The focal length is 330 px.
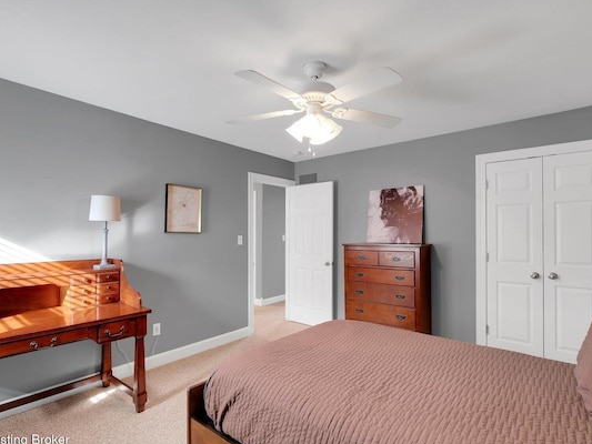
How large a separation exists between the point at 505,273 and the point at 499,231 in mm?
414

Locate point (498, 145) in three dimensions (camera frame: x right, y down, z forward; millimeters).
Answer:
(2005, -752, 3230)

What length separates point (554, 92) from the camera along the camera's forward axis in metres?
2.50

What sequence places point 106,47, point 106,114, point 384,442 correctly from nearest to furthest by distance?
point 384,442 < point 106,47 < point 106,114

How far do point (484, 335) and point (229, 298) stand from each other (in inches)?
110

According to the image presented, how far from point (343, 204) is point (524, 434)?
11.2 ft

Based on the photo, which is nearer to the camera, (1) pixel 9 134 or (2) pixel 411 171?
(1) pixel 9 134

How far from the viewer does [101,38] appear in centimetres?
185

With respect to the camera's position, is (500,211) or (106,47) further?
(500,211)

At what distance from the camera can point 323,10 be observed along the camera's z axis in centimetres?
159

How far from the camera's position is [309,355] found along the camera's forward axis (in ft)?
6.10

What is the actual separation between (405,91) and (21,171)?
2.93 m

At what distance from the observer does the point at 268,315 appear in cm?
514

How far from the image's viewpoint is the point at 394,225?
3915mm

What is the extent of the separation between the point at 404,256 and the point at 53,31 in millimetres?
3228

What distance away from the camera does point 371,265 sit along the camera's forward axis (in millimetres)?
3617

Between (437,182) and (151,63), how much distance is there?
117 inches

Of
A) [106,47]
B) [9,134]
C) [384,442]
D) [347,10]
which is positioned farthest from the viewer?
[9,134]

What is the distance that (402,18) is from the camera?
5.40 ft

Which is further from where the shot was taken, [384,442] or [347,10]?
[347,10]

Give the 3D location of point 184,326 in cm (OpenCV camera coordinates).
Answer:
(-117, 111, 348)

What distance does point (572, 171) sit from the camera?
9.36 ft

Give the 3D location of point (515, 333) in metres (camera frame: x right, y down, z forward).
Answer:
(2.11, 1.07, 3.11)
